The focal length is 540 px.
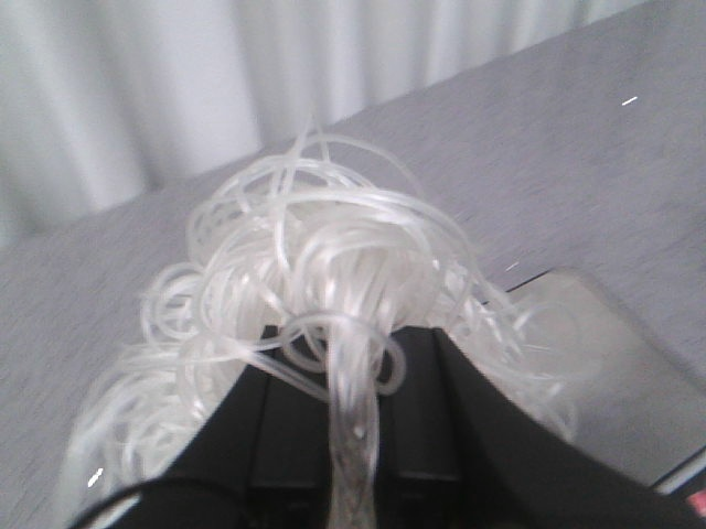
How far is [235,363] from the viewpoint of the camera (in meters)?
0.24

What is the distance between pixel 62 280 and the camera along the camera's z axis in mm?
471

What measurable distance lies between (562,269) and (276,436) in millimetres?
400

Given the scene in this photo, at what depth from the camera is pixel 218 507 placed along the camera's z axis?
0.212 ft

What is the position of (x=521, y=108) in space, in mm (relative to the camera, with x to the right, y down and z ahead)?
(190, -149, 616)

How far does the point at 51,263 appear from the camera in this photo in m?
0.49

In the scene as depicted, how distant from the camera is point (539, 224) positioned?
0.48m

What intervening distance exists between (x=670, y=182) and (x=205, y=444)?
0.54m

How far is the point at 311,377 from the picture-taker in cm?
9.8

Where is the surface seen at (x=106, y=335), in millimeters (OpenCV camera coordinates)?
(-192, 74, 423)

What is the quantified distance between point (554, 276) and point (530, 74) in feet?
1.23

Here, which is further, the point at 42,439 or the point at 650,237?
the point at 650,237

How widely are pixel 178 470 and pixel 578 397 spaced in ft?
0.97

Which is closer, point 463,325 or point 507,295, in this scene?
point 463,325

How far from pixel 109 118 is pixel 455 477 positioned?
503mm

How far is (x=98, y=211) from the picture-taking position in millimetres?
538

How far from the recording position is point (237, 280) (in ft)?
0.61

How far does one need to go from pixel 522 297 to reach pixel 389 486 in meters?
0.31

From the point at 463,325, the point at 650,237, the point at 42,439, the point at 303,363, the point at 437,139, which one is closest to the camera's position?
the point at 303,363

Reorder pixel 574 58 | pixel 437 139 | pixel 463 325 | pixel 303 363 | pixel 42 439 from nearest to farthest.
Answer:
pixel 303 363, pixel 463 325, pixel 42 439, pixel 437 139, pixel 574 58

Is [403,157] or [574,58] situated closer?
[403,157]

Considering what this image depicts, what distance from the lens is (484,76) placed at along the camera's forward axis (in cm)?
67.5

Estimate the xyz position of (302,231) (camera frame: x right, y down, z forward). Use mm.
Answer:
(-12, -2, 128)
